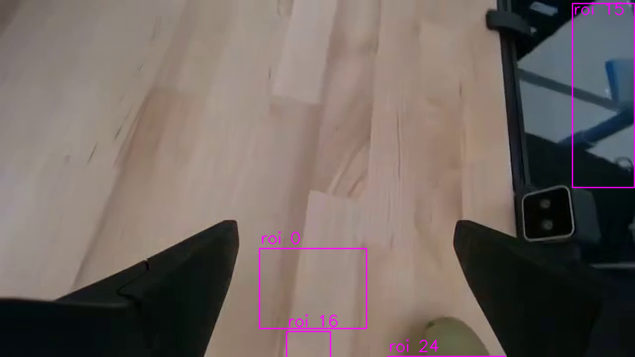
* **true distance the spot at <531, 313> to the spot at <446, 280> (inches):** 7.9
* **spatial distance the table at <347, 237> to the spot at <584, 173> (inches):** 11.0
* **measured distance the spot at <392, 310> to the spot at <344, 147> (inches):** 5.4
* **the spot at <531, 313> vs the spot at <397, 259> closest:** spot at <531, 313>
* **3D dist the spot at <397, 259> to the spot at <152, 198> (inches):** 7.5
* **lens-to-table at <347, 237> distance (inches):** 9.9
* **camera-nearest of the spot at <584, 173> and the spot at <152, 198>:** spot at <152, 198>
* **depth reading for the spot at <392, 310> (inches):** 9.5
